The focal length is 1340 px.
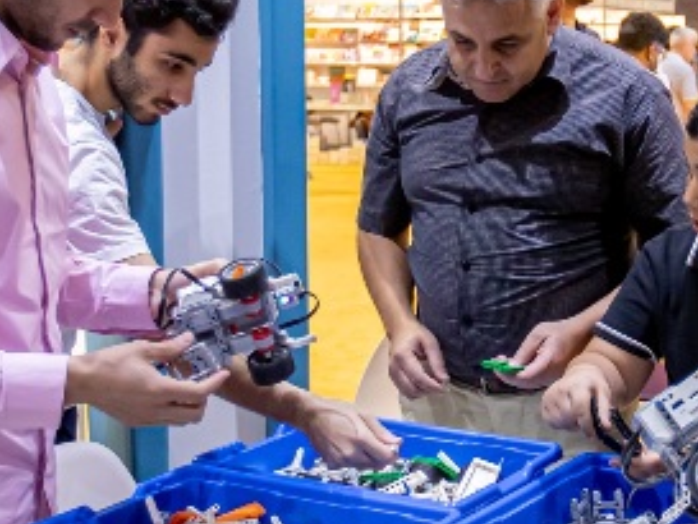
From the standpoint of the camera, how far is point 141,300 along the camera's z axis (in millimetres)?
1978

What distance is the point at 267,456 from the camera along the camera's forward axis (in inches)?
83.8

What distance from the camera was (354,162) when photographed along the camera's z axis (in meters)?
20.2

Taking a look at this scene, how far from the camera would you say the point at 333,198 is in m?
16.0

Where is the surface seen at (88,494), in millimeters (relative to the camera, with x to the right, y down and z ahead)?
(-445, 400, 2367)

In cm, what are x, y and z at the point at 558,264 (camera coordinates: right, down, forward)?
(39, 1, 249)

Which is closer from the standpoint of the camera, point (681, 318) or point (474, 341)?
point (681, 318)

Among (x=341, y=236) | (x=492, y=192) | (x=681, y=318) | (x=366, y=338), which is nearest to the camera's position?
(x=681, y=318)

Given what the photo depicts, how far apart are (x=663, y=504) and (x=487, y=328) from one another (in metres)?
0.76

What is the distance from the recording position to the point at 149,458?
2765 mm

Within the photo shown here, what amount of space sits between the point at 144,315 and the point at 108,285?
0.07 meters

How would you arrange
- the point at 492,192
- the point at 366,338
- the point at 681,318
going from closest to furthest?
the point at 681,318
the point at 492,192
the point at 366,338

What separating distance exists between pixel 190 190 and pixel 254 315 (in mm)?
1067

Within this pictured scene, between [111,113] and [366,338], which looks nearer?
[111,113]

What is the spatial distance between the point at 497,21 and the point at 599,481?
869mm

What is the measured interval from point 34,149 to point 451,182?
1.06 metres

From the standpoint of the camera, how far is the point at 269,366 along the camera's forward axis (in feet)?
5.65

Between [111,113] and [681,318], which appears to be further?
[111,113]

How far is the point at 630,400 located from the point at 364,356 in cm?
546

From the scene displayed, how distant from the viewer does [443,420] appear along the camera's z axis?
2.69 meters

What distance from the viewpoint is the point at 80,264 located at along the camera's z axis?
205 centimetres

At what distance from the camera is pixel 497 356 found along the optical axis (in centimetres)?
254

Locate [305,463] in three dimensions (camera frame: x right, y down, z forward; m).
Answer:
(-0.07, 0.32, 2.14)
